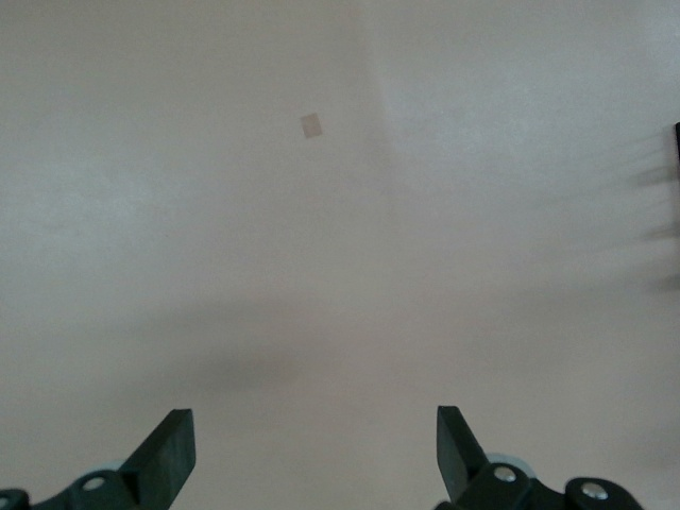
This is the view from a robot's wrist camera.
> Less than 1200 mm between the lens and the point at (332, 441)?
yep
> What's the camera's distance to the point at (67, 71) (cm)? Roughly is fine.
Approximately 55 cm.
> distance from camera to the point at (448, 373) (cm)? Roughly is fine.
Maybe 60 cm.
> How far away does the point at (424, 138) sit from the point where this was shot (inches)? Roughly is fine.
Maybe 22 in.
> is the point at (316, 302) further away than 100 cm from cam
nope
